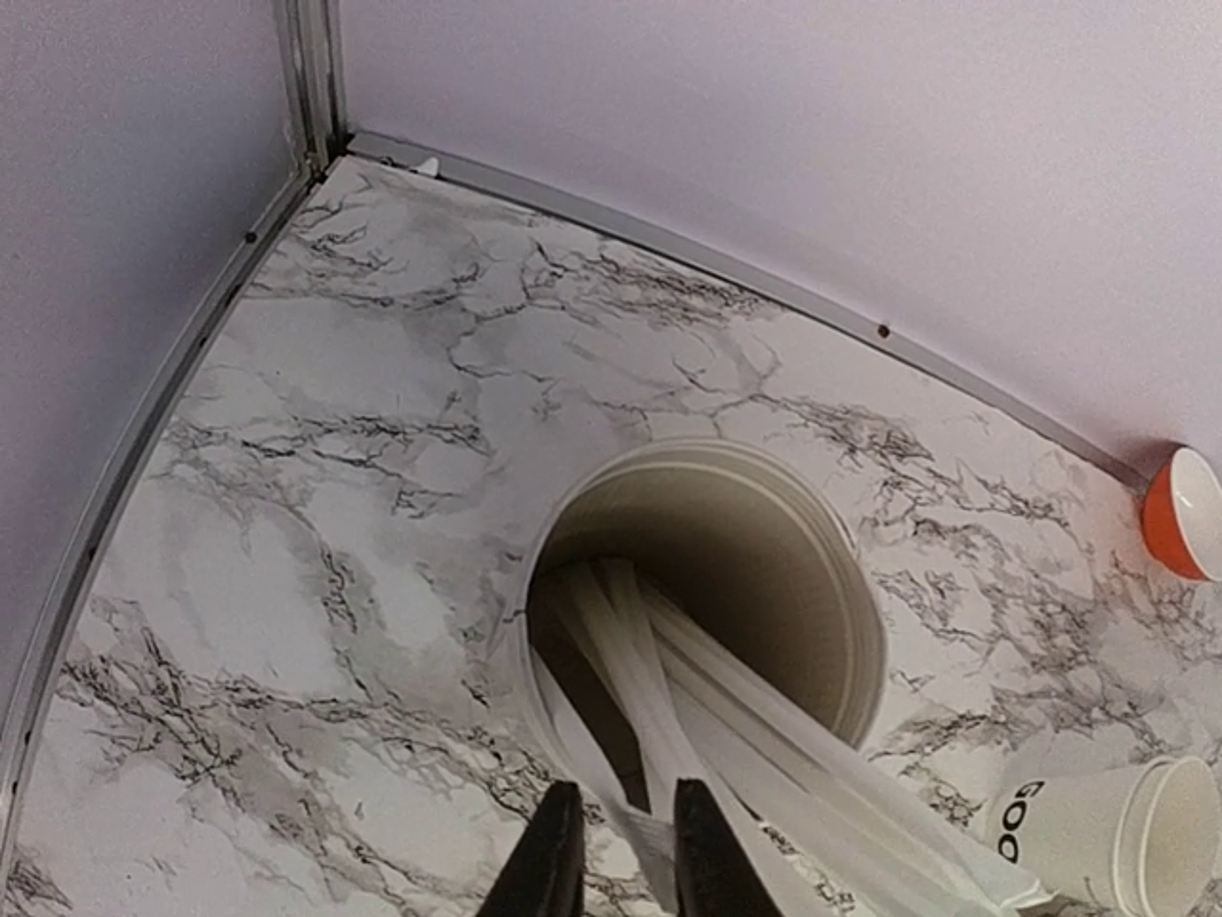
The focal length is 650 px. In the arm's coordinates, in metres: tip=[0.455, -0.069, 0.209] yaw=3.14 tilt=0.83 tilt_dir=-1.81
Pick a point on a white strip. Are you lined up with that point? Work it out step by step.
White strip: pixel (764, 736)
Spot straight below the gripper: (521, 745)
Error right in the picture ≈ 0.052 m
Error up in the picture ≈ 0.007 m
Picture right, in the arm's axes = (cos(yaw), sin(yaw)) = (cos(3.14), sin(3.14)) = (-1.000, 0.002)
Picture up, in the arm's axes = (-sin(yaw), cos(yaw)) = (-0.002, -1.000)
Move = error right × picture right + error up × picture up = 0.052 × (-1.000, 0.002) + 0.007 × (-0.002, -1.000) = (-0.052, -0.007) m
Target = tip + move = (0.455, -0.069) + (-0.052, -0.007) = (0.403, -0.076) m
Length of the move = √((-0.052)² + (-0.007)²) = 0.052 m
Lined up (within 0.02 m)? 0.052 ≥ 0.02, so no
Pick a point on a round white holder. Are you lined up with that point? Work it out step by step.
Round white holder: pixel (783, 526)
Spot straight below the gripper: (521, 745)
Error right in the picture ≈ 0.068 m
Error up in the picture ≈ 0.070 m
Picture right, in the arm's axes = (cos(yaw), sin(yaw)) = (cos(3.14), sin(3.14)) = (-1.000, 0.002)
Picture up, in the arm's axes = (-sin(yaw), cos(yaw)) = (-0.002, -1.000)
Move = error right × picture right + error up × picture up = 0.068 × (-1.000, 0.002) + 0.070 × (-0.002, -1.000) = (-0.068, -0.070) m
Target = tip + move = (0.455, -0.069) + (-0.068, -0.070) = (0.387, -0.139) m
Length of the move = √((-0.068)² + (-0.070)²) = 0.098 m
Lined up (within 0.02 m)? 0.098 ≥ 0.02, so no
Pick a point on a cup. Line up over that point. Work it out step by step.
Cup: pixel (1089, 831)
Spot straight below the gripper: (521, 745)
Error right in the picture ≈ 0.265 m
Error up in the picture ≈ -0.072 m
Picture right, in the arm's axes = (cos(yaw), sin(yaw)) = (cos(3.14), sin(3.14)) = (-1.000, 0.002)
Picture up, in the arm's axes = (-sin(yaw), cos(yaw)) = (-0.002, -1.000)
Move = error right × picture right + error up × picture up = 0.265 × (-1.000, 0.002) + (-0.072) × (-0.002, -1.000) = (-0.265, 0.073) m
Target = tip + move = (0.455, -0.069) + (-0.265, 0.073) = (0.190, 0.004) m
Length of the move = √((-0.265)² + 0.073²) = 0.275 m
Lined up already (within 0.02 m)? 0.275 ≥ 0.02, so no
